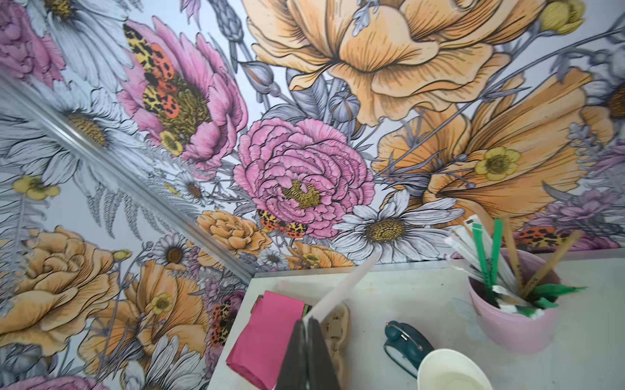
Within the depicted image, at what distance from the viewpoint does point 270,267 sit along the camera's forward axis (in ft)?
2.941

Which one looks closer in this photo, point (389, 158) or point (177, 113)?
point (389, 158)

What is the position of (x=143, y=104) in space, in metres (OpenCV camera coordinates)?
(-0.354, -0.209, 0.475)

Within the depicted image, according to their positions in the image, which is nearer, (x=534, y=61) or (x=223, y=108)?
(x=534, y=61)

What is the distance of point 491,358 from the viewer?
39.7 cm

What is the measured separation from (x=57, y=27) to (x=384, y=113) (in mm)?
608

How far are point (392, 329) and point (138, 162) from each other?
2.489 ft

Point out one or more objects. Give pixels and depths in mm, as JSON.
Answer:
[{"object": "straw pot", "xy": [514, 324], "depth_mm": 319}]

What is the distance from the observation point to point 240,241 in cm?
80.6

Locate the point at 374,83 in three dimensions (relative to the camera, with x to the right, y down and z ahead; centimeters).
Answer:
(10.3, -17.4, 33.0)

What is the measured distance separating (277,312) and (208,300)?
32.1 cm

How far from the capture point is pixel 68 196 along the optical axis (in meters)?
0.567

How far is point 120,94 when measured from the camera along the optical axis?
1.548 feet

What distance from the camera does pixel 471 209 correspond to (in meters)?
0.438

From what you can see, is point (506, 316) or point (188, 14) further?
point (188, 14)

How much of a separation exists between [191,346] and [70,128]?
0.695 metres

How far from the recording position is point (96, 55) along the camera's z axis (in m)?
0.422

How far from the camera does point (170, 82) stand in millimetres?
423
